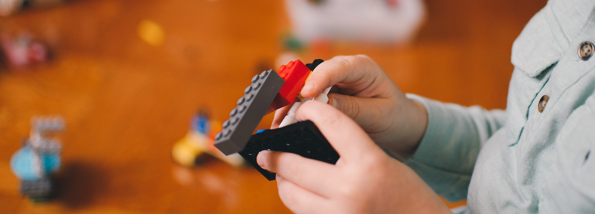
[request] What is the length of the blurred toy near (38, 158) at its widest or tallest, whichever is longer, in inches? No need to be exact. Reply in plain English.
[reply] The actual length of the blurred toy near (38, 158) is close to 3 inches.
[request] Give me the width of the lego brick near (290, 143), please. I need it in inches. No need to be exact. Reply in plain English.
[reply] The lego brick near (290, 143) is roughly 1 inch across.
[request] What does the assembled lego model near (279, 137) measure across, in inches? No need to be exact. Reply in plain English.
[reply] A gripper closing on the assembled lego model near (279, 137) needs an opening of about 2 inches.
